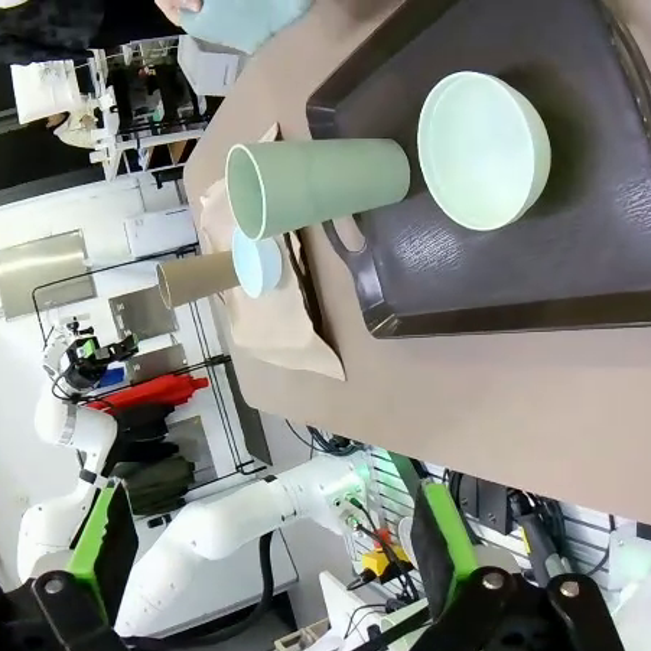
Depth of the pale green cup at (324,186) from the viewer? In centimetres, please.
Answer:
The estimated depth of the pale green cup at (324,186) from the camera is 42.8 cm.
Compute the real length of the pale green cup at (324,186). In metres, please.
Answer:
The maximum extent of the pale green cup at (324,186) is roughly 0.176 m.
